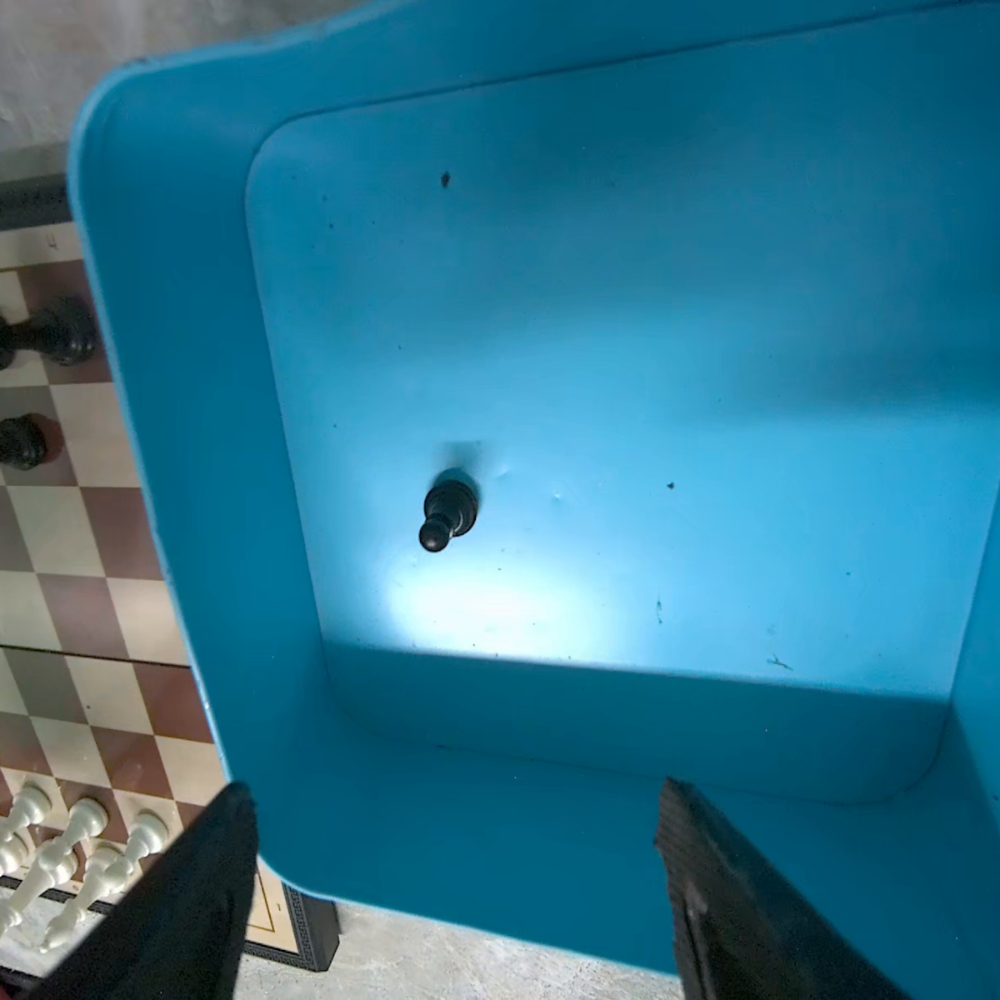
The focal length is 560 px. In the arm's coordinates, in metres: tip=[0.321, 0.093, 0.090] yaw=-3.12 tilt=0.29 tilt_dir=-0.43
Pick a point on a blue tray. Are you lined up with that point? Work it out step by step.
Blue tray: at (167, 432)
Going straight down, the gripper lands at: (519, 579)
Error right in the picture ~ -0.073 m
Error up in the picture ~ 0.050 m
Picture right, in the arm's axes = (cos(yaw), sin(yaw)) = (cos(-3.12), sin(-3.12)) = (-1.000, -0.022)
Picture up, in the arm's axes = (-sin(yaw), cos(yaw)) = (0.022, -1.000)
Move = error right * picture right + error up * picture up = -0.073 * (-1.000, -0.022) + 0.050 * (0.022, -1.000) = (0.074, -0.048) m
Goal = tip + move = (0.321, 0.093) + (0.074, -0.048) = (0.395, 0.045) m
Length of the move = sqrt(0.074**2 + (-0.048)**2) = 0.088 m
Lined up (within 0.02 m)? 0.088 >= 0.02, so no
